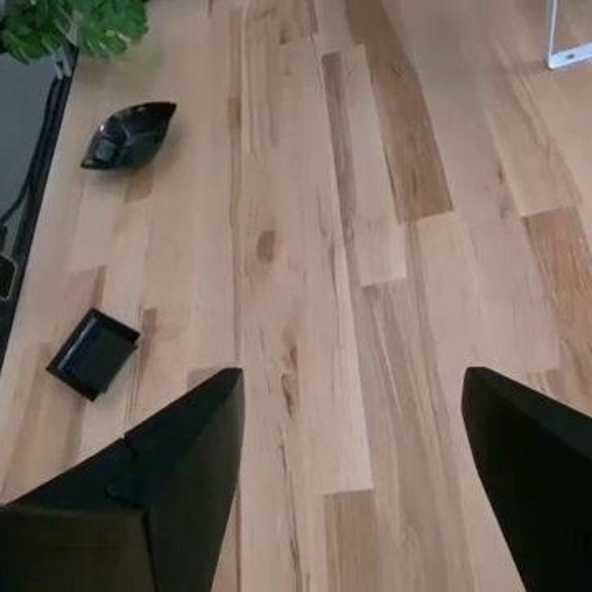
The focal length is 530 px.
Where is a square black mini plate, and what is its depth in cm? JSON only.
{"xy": [91, 359], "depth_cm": 42.5}
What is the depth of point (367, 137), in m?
0.472
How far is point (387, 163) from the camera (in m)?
0.451
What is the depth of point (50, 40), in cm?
60.0
